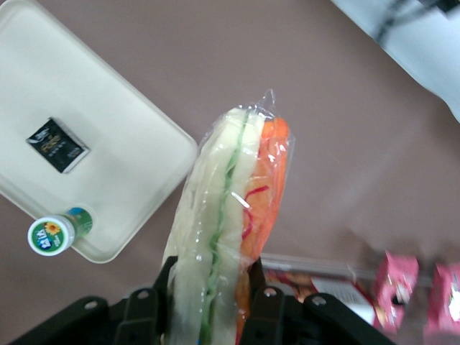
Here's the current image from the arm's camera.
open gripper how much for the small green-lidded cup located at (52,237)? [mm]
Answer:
51 millimetres
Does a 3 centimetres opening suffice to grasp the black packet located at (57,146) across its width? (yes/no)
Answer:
no
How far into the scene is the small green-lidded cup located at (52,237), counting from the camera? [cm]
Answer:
Approximately 37.7 centimetres.
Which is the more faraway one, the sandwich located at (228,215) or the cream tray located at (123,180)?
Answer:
The cream tray lies farther out.
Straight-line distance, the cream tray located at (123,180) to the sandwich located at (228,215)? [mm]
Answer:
I'd say 368 millimetres.
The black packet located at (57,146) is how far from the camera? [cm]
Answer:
The camera is 42.2 centimetres from the black packet located at (57,146).
